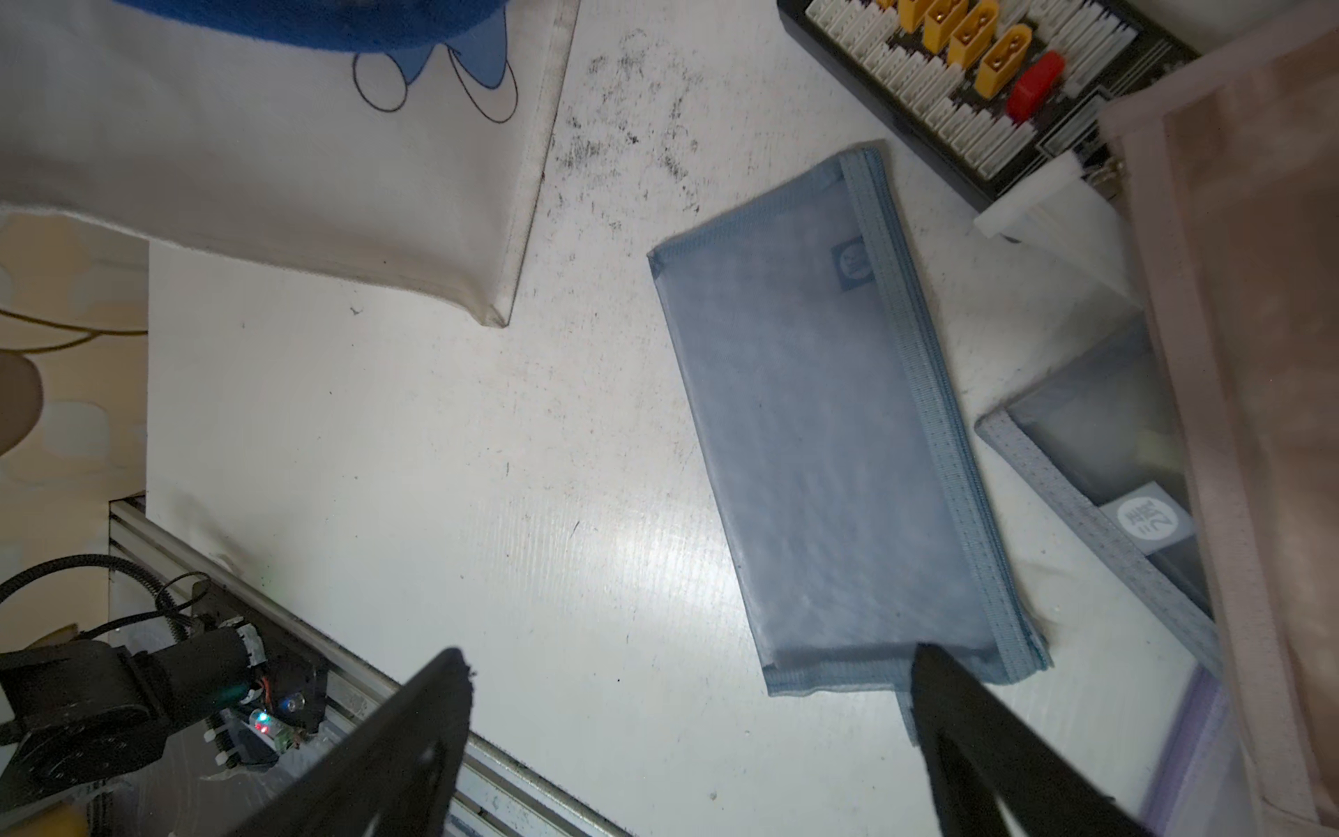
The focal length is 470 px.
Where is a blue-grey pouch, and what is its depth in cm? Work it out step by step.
Position in the image: (872, 565)
Edge pixels: (713, 489), (957, 407)
Apparent size = √((957 - 713)² + (489 - 407)²) = 257 px
Real size ≈ 11.8 cm
Depth = focal length × real size / apparent size = 470 × 11.8 / 257 = 21.6 cm
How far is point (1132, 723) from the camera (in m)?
0.184
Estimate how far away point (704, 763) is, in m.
0.257
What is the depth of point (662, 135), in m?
0.251
